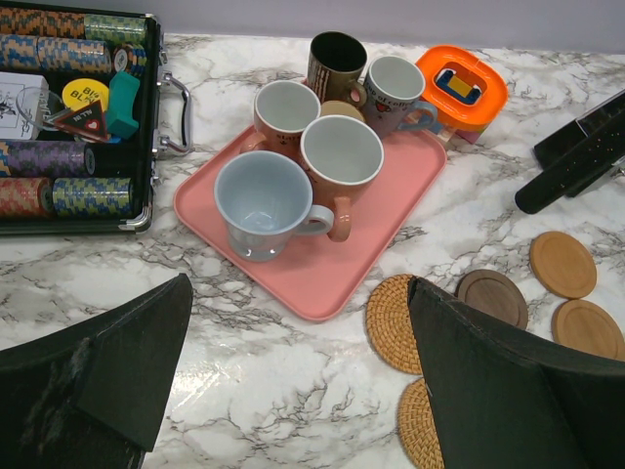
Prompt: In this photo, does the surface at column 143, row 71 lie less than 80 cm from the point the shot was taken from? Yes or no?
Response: yes

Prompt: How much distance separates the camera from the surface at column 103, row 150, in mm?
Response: 414 mm

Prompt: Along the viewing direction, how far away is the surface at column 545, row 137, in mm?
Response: 578 mm

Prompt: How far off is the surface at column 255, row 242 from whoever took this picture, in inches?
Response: 13.8 in

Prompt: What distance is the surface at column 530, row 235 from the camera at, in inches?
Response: 19.5 in

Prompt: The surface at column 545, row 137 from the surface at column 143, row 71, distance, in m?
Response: 0.573 m

